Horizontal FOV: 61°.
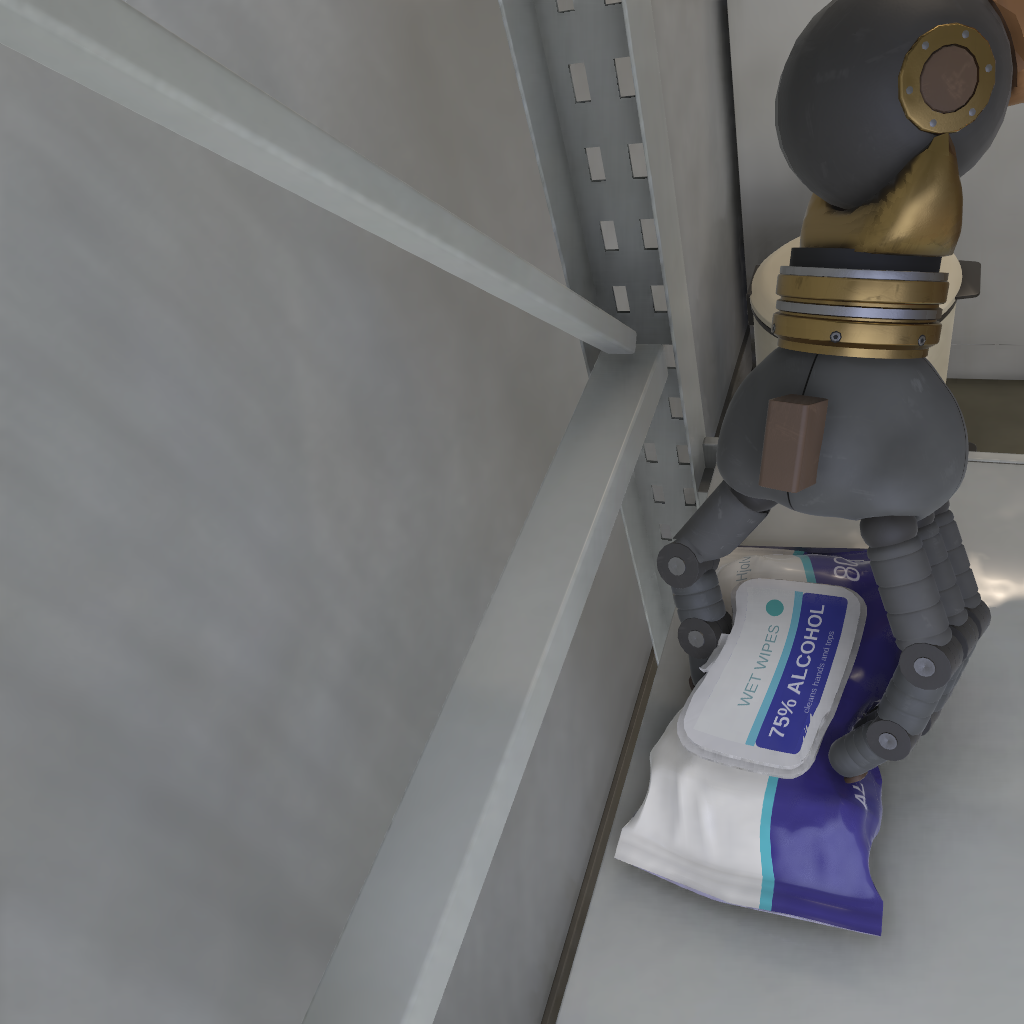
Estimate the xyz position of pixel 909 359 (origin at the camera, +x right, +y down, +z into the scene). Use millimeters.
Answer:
(142, -55, 311)

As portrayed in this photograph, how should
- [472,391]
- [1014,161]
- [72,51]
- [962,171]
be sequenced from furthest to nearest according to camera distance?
[1014,161], [472,391], [962,171], [72,51]

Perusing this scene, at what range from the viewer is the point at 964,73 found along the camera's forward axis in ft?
0.891

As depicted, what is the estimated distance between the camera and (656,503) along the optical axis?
1.997 feet

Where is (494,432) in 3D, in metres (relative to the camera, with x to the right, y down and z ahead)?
(-0.013, -0.059, 0.647)

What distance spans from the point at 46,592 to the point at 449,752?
0.159 metres

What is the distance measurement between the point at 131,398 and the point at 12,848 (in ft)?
0.566

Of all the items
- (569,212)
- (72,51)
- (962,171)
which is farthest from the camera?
(569,212)

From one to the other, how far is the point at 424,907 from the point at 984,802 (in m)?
0.232

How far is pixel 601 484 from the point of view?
1.314ft

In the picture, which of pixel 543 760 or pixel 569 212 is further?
pixel 543 760

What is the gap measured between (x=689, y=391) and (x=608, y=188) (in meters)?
0.122

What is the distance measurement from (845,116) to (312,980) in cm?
50.3

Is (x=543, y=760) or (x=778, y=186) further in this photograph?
(x=778, y=186)

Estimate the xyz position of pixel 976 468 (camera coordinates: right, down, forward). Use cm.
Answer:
(25.2, -2.4, 47.1)

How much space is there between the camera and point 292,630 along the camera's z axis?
17.75 inches

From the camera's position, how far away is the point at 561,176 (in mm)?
431

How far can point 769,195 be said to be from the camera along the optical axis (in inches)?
51.41

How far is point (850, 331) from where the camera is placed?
0.994ft

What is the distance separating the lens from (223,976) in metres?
0.427

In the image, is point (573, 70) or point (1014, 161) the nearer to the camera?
point (573, 70)

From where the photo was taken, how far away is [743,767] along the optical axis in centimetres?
34.7

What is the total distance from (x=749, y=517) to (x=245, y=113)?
25.3cm
